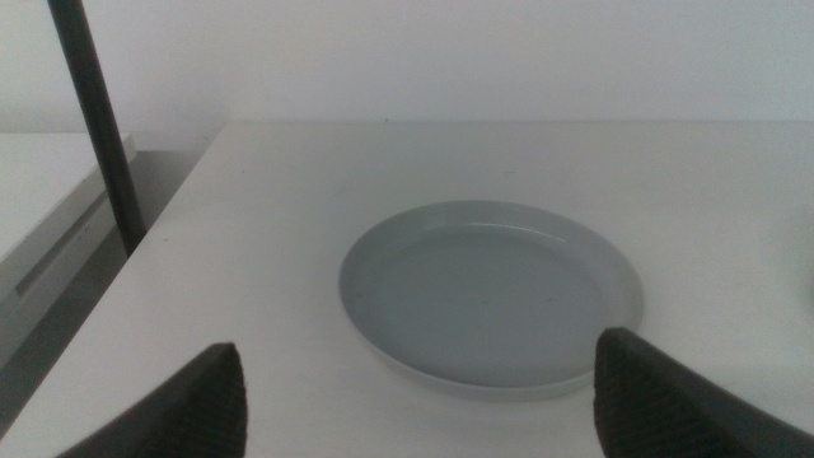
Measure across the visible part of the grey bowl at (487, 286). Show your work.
Actual size: about 18.7 cm
Edge pixels: (339, 278), (639, 320)
Apparent size = sqrt((639 - 339)^2 + (320 - 278)^2) = 303 px
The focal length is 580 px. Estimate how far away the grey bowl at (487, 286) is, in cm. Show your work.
Depth = focal length * actual size / apparent size = 580 * 18.7 / 303 = 35.8 cm
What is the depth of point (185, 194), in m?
0.505
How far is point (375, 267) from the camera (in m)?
0.403
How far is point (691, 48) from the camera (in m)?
0.585
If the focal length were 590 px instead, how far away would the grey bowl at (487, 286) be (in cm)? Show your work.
Depth = focal length * actual size / apparent size = 590 * 18.7 / 303 = 36.4 cm
